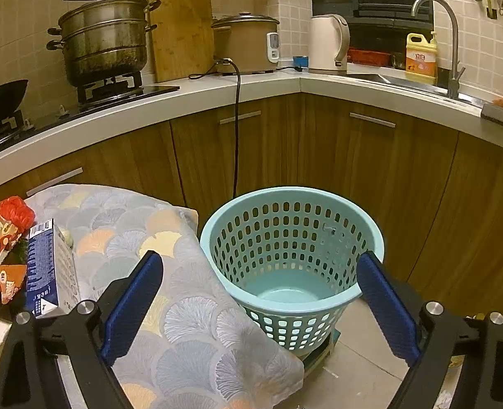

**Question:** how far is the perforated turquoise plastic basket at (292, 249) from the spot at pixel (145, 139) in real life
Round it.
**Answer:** 40 cm

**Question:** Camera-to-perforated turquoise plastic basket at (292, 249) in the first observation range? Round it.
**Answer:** 53 cm

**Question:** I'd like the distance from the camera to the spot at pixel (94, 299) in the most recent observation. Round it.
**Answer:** 21 cm

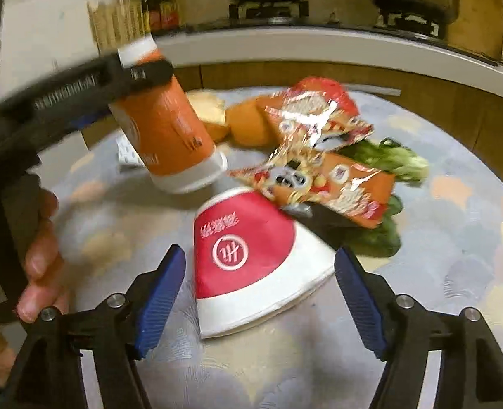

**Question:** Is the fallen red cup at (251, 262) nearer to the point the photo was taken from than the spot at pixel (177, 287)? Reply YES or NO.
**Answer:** NO

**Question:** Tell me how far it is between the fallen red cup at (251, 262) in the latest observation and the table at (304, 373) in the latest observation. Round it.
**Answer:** 7 cm

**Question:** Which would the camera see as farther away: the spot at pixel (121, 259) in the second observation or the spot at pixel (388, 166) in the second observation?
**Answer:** the spot at pixel (388, 166) in the second observation

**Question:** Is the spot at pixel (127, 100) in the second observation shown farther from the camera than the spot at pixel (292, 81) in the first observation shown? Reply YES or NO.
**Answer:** NO

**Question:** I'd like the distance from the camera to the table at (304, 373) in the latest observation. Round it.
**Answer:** 12 cm

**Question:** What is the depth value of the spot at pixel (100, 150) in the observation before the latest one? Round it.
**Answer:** 46 cm

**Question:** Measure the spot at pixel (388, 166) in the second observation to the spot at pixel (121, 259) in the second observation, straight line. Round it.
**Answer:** 25 cm

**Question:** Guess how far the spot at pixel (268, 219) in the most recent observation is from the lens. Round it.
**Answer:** 15 cm

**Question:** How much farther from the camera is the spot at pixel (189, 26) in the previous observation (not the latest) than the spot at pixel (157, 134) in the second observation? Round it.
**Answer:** 75 cm

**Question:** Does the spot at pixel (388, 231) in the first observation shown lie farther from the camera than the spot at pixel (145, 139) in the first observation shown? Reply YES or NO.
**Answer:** YES

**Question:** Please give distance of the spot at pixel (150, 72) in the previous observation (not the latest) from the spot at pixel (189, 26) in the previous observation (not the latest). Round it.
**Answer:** 27 cm

